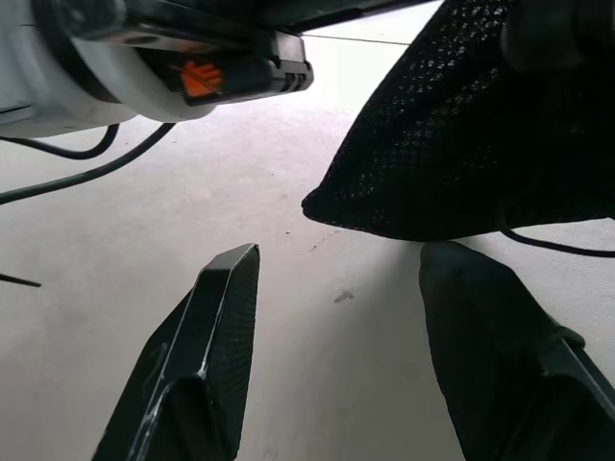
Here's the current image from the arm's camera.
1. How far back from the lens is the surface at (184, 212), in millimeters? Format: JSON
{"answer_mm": 255}
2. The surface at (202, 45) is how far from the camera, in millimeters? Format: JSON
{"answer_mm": 83}
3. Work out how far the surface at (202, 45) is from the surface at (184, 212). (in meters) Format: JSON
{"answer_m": 0.183}
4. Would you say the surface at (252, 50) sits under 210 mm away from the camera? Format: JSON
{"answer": true}
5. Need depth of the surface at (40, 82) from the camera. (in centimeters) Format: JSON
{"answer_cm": 10.6}
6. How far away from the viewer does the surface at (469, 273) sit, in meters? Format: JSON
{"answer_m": 0.075}
